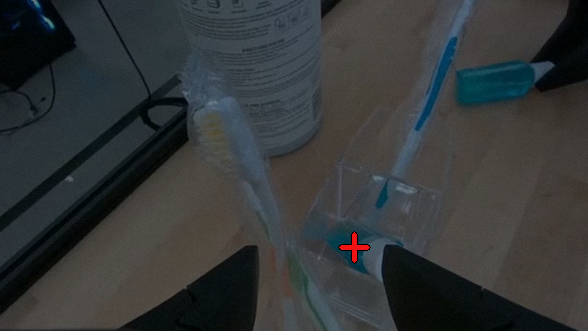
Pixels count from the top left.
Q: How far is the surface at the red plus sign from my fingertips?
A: 14.4 cm
